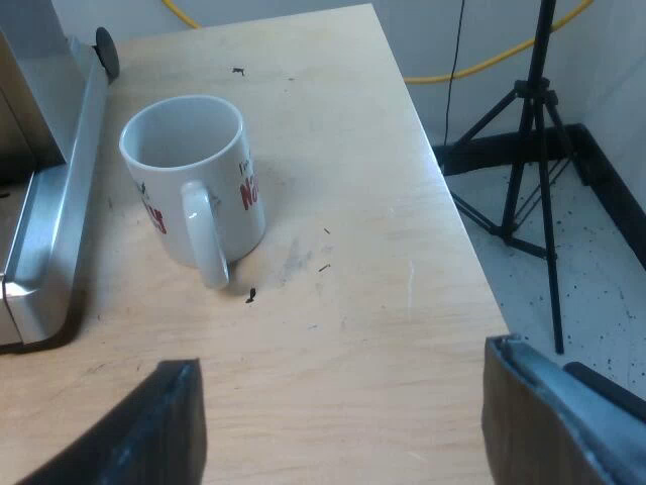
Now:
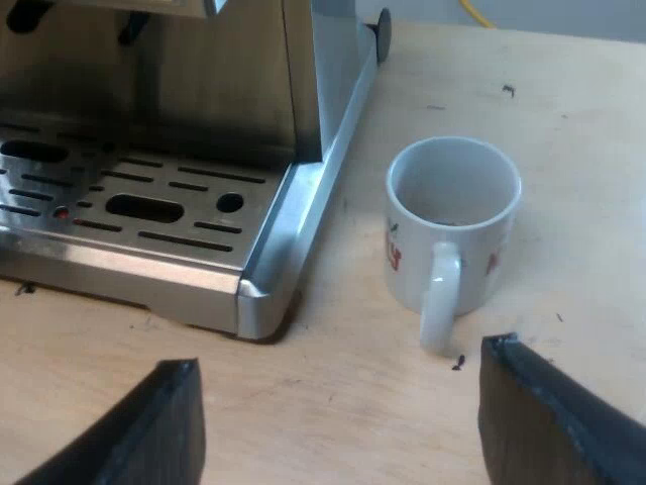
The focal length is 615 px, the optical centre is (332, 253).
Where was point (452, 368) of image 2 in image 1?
[246, 301]
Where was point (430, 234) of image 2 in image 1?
[175, 180]
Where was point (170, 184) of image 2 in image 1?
out of view
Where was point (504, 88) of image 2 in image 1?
[233, 70]
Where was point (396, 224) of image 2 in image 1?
[143, 184]
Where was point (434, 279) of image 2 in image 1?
[189, 216]
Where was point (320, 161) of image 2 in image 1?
[63, 162]
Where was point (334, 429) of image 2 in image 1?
hidden
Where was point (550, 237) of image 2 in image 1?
[303, 173]
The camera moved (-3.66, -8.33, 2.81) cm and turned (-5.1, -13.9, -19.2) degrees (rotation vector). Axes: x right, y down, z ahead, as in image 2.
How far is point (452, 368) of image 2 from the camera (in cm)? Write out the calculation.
In image 1: (246, 301)
Lens distortion: small
Without the rotation = (246, 301) rotated by (5.1, 13.9, 19.2) degrees = (392, 241)
Shift in y = 241 − 368 = -127 px
Pixels from centre = 241 − 253 = -12 px
Depth = (focal length × move down − pixels from centre × move ahead) / shift = (615 × (-8.33) − (-12) × 2.81) / (-127) = (-5122.95 − (-33.72)) / (-127) = -5089.23 / (-127) = 40.1 cm
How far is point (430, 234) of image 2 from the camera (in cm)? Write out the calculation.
In image 1: (175, 180)
Lens distortion: small
Without the rotation = (175, 180) rotated by (5.1, 13.9, 19.2) degrees = (365, 104)
Shift in y = 104 − 234 = -130 px
Pixels from centre = 104 − 253 = -149 px
Depth = (focal length × move down − pixels from centre × move ahead) / shift = (615 × (-8.33) − (-149) × 2.81) / (-130) = (-5122.95 − (-418.69)) / (-130) = -4704.26 / (-130) = 36.2 cm
